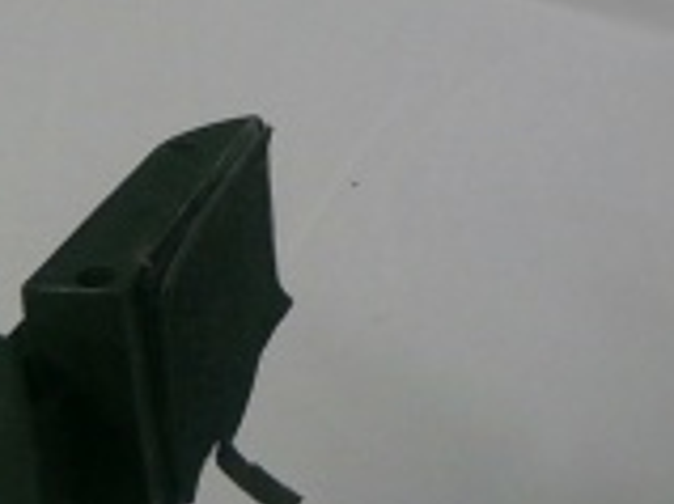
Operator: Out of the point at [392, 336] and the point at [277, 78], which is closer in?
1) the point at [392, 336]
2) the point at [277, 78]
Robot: 1
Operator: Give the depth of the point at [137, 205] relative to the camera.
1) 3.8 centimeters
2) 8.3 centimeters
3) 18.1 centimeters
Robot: 2
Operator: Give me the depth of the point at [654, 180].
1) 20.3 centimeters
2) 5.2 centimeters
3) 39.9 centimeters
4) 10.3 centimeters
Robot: 1
